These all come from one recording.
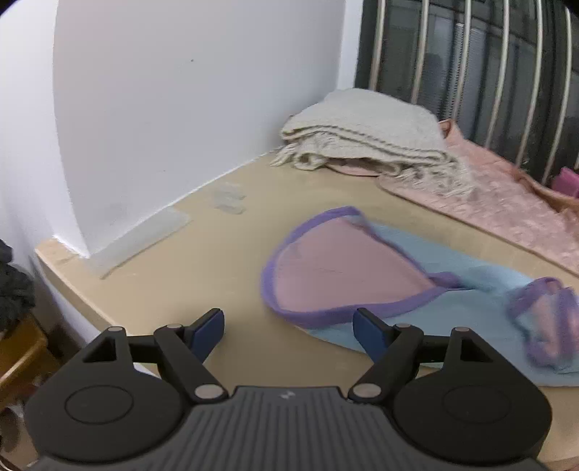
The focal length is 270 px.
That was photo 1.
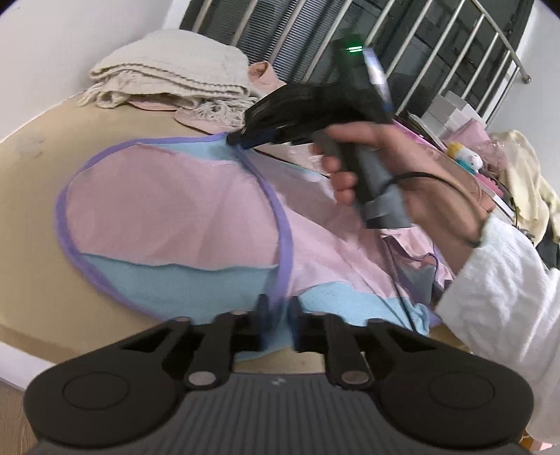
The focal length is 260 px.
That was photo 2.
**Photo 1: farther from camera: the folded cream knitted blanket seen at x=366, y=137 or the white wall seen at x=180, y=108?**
The folded cream knitted blanket.

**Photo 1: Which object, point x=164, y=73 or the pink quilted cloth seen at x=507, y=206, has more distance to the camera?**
The pink quilted cloth seen at x=507, y=206.

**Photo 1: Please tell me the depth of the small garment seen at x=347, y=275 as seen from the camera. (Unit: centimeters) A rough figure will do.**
22 cm.

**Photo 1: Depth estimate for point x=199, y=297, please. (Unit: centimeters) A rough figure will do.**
19 cm.

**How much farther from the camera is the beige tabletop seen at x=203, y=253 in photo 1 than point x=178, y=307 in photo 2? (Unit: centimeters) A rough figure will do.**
8 cm.

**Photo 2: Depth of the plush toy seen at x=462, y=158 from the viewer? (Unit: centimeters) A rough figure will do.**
59 cm.

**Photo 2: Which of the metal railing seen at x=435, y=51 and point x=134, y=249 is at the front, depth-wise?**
Point x=134, y=249.

